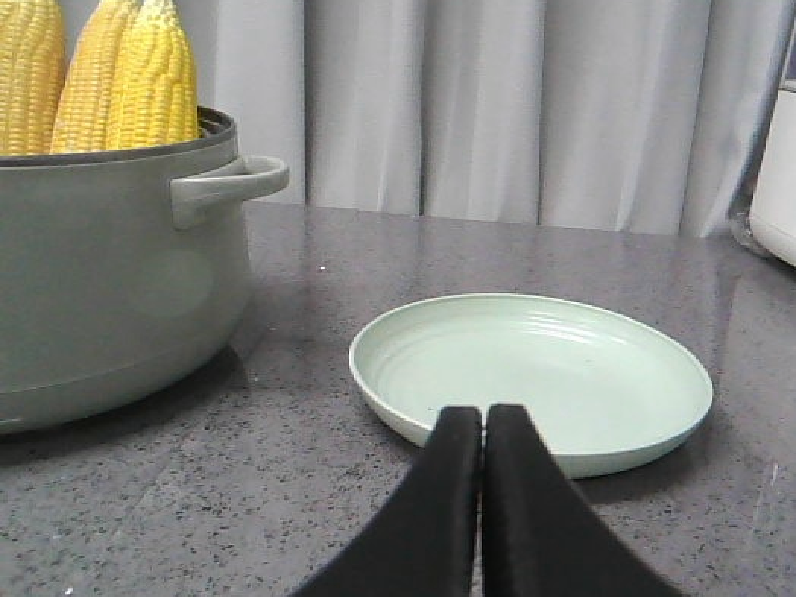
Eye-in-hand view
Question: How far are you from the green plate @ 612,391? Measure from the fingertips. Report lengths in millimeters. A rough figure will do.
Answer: It measures 330 mm.

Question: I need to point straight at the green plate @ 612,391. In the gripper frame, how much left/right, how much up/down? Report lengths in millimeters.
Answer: In the end effector's frame, pointing the fingers straight at the green plate @ 612,391 calls for a shift of 77 mm right and 151 mm down.

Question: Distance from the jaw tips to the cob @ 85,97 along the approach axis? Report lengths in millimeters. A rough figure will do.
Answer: Approx. 357 mm.

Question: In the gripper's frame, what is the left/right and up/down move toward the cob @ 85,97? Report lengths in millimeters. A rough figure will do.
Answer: 232 mm left and 6 mm up should do it.

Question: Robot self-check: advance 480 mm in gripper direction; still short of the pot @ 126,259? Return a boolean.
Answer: False

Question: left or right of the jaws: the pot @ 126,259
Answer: Easy: left.

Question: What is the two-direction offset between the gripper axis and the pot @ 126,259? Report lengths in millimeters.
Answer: The in-plane displacement from the gripper axis to the pot @ 126,259 amounts to 160 mm left and 46 mm down.

